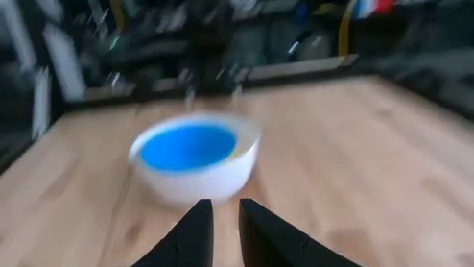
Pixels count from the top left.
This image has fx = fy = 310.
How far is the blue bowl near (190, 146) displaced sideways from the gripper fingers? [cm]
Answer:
Left 2.0 centimeters.
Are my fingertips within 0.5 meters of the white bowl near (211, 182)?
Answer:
Yes.
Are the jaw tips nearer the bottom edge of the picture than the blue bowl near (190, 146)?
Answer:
Yes.
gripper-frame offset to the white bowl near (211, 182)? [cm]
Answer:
Right 0.5 centimeters / down 8.6 centimeters / forward 20.8 centimeters.
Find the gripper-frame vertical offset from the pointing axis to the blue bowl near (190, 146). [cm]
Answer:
Down 8.3 centimeters.
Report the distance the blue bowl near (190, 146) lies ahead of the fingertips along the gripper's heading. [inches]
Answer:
12.5 inches.
